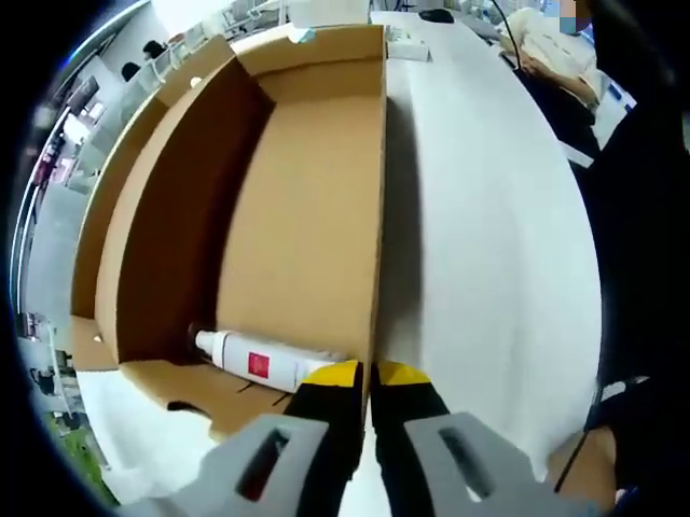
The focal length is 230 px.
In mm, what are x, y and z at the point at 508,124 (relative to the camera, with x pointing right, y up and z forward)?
(172, 159, 187)

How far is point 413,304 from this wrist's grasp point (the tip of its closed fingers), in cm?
5.4

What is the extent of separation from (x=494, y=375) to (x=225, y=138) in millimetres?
313

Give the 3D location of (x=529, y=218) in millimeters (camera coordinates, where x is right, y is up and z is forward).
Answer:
(152, 39, 160)

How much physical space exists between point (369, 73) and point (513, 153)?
0.553ft

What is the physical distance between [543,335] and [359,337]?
15.5 centimetres

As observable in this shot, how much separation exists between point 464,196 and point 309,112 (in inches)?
7.12

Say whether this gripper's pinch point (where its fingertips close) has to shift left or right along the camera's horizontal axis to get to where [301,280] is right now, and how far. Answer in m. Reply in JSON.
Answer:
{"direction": "left", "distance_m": 0.041}

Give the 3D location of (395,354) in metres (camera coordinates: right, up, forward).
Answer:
(0.024, -0.065, 0.148)

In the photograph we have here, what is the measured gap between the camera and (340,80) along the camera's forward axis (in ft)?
0.593

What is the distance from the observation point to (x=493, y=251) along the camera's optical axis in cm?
15.8

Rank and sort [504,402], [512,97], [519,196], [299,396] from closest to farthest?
[299,396], [504,402], [519,196], [512,97]

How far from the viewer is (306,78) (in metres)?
0.177

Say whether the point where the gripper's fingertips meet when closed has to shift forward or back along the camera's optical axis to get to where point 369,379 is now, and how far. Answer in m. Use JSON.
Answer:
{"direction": "back", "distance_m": 0.042}

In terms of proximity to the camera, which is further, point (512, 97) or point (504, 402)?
point (512, 97)

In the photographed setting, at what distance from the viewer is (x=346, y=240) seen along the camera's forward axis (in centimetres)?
16.8

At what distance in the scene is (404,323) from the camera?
5.99 inches

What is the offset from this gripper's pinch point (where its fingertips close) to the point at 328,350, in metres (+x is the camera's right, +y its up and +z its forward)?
(-0.020, -0.012, 0.026)

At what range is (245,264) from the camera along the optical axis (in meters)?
0.171

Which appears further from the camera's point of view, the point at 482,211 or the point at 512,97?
the point at 512,97

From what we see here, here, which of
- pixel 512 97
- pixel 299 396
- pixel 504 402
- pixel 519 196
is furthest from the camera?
pixel 512 97

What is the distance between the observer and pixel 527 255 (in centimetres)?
15.3

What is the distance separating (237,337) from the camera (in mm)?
131

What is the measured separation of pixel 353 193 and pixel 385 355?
0.126 meters

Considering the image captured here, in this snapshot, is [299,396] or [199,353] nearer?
[299,396]

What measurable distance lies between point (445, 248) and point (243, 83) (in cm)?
26.2

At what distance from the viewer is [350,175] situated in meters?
0.180
